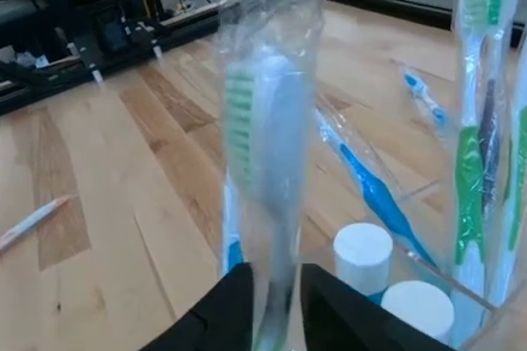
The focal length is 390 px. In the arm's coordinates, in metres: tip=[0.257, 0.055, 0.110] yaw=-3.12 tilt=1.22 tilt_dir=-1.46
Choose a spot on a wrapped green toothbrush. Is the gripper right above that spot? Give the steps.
Wrapped green toothbrush: pixel (267, 109)
Spot straight below the gripper: (277, 278)
Offset right in the image ≈ 0.006 m (measured parallel to the ground, though from here the point appears left of the landing spot)
Offset up in the image ≈ 0.010 m
Image right, in the arm's axes = (cos(yaw), sin(yaw)) = (cos(-3.12), sin(-3.12)) = (-1.000, -0.022)
Image up, in the arm's axes = (-sin(yaw), cos(yaw)) = (0.022, -1.000)
Move = offset right · image right + offset up · image up = 0.006 · (-1.000, -0.022) + 0.010 · (0.022, -1.000) = (-0.006, -0.010) m
Target = tip + move = (0.257, 0.055) + (-0.006, -0.010) = (0.251, 0.045) m
Length of the move = √((-0.006)² + (-0.010)²) = 0.012 m
Lined up (within 0.02 m)? 0.012 < 0.02, so yes
